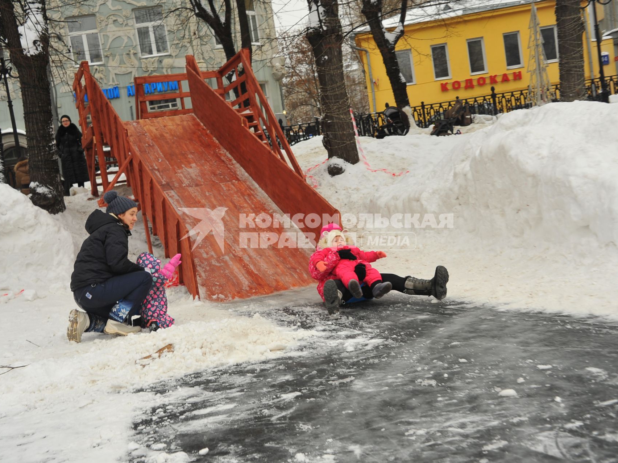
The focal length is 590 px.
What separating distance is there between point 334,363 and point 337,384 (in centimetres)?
46

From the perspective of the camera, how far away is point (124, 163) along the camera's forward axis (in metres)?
9.10

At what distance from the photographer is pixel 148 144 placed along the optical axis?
10549 millimetres

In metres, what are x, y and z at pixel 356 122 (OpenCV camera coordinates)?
(1.41, -3.26, 17.66)

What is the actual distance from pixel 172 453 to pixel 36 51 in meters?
9.07

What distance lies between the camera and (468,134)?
9774 mm

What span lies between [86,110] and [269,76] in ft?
60.4

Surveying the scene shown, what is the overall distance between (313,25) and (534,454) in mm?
9973

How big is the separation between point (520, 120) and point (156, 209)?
5.12 metres

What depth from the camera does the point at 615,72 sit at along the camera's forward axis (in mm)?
28913

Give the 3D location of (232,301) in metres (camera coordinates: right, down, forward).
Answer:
(-0.89, 0.81, 6.90)

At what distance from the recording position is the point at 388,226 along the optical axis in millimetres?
9544

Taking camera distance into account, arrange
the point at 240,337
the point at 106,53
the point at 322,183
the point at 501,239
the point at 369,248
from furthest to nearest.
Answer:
the point at 106,53 > the point at 322,183 > the point at 369,248 > the point at 501,239 > the point at 240,337

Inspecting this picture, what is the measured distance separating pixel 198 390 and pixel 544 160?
5.06m

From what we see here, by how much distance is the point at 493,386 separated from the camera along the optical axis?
317 centimetres

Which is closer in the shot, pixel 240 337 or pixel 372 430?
pixel 372 430

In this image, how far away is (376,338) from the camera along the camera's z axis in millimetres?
4546

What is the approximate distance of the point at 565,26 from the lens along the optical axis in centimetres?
992

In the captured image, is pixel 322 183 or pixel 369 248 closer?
pixel 369 248

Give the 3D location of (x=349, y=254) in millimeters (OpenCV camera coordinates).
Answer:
(408, 235, 5993)

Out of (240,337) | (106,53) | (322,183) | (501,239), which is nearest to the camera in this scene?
(240,337)

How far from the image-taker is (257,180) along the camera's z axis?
9.48 meters

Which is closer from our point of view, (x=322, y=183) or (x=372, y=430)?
(x=372, y=430)
